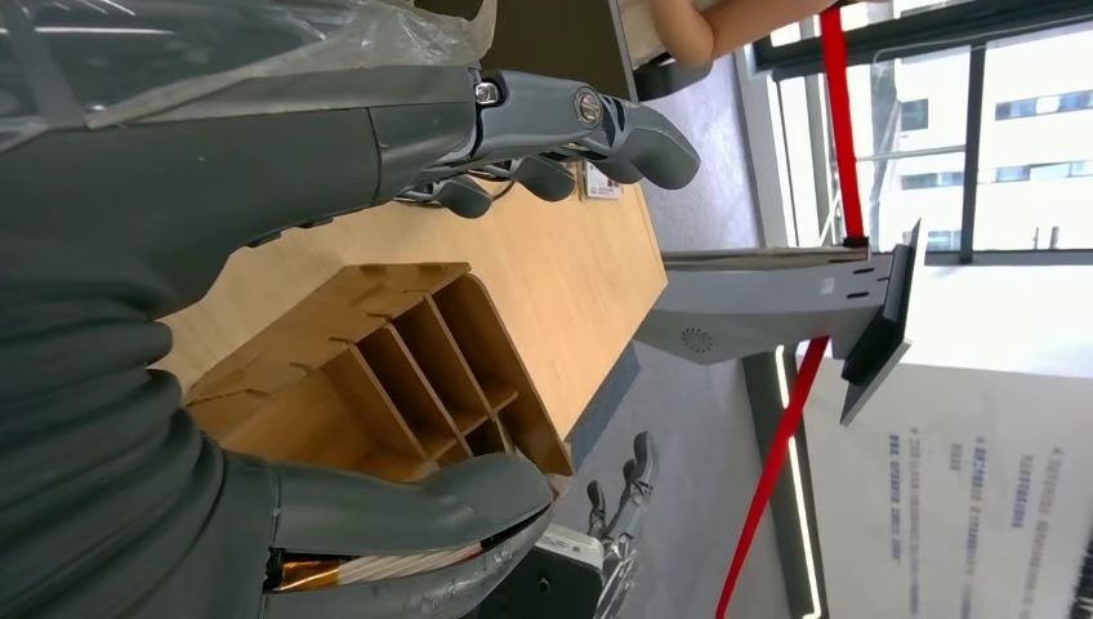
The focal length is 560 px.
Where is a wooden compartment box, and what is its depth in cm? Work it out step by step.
Pixel: (377, 387)
Opposite edges: (200, 379), (524, 368)
Apparent span = √((524 − 200)² + (379 − 368)²) = 324 px
True span ≈ 17.9 cm
Depth = focal length × true span / apparent span = 560 × 17.9 / 324 = 30.9 cm
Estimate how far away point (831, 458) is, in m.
2.754
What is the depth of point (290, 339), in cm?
30.5
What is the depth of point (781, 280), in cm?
128.9
